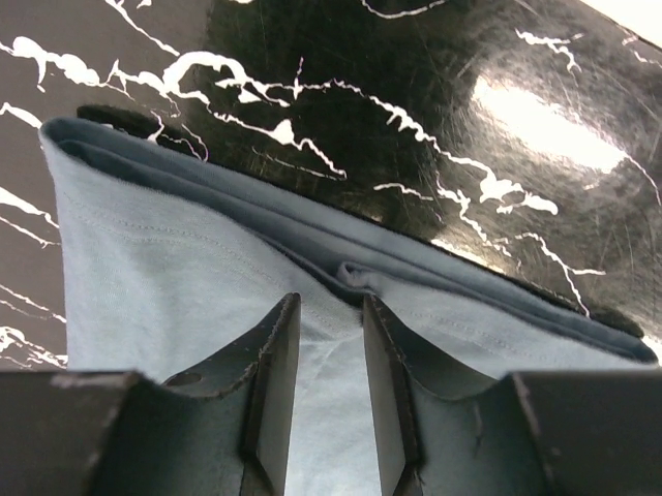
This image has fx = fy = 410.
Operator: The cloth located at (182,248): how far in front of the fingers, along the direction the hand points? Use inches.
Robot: Approx. 0.7 inches.
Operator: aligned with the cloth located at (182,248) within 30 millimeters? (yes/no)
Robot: no
